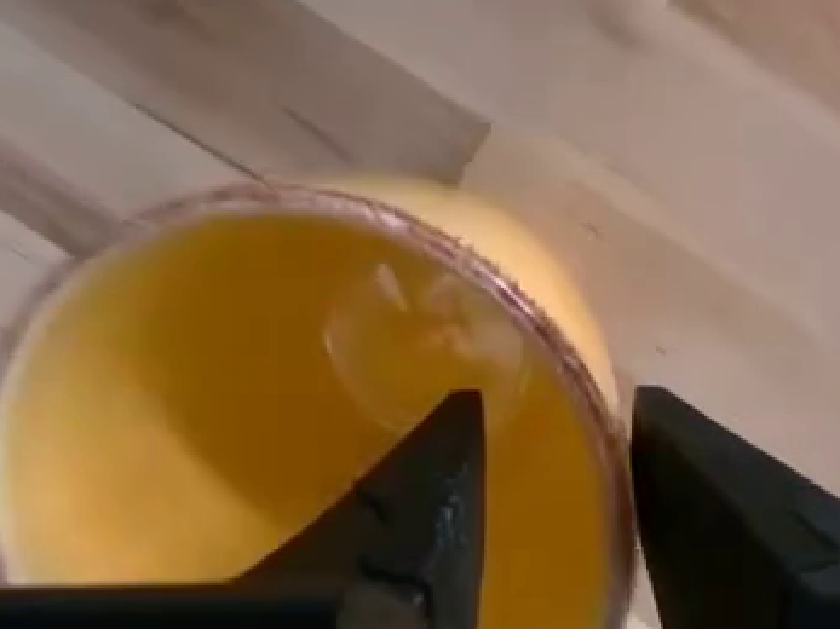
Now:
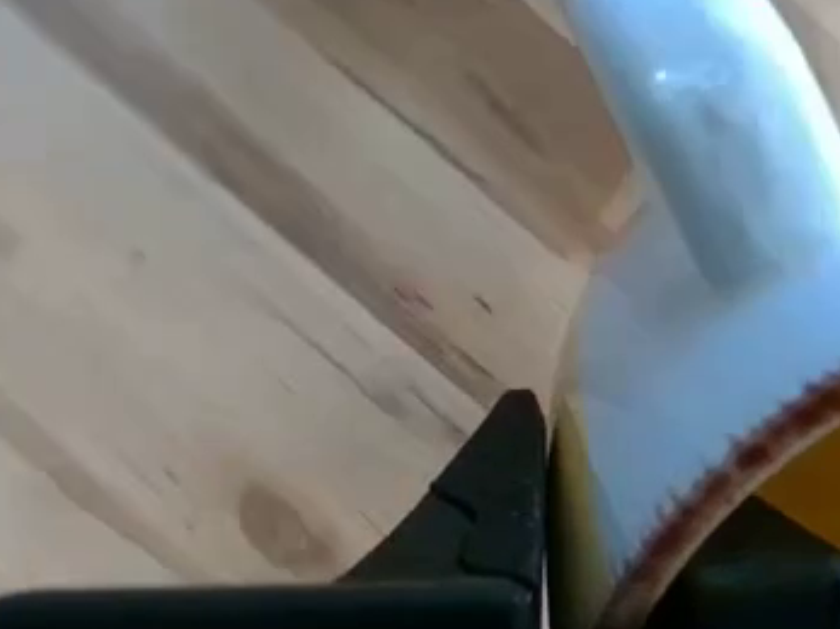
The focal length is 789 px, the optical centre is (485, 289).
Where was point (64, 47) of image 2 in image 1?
out of view
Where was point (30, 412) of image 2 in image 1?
out of view
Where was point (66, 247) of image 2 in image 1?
out of view
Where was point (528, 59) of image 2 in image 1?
[330, 72]
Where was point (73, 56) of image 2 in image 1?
out of view
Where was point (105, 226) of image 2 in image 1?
out of view
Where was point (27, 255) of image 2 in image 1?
out of view
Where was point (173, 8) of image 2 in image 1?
out of view
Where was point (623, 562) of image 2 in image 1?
on the gripper
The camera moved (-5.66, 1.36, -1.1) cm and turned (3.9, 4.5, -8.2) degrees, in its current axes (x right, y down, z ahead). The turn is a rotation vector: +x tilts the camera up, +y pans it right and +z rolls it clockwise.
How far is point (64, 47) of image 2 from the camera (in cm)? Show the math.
Match in image 1: out of view, so can't triangulate
Depth by eye ~ 20.9 cm
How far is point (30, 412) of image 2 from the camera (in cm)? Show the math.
Match in image 1: out of view, so can't triangulate
Depth by eye ~ 22.2 cm
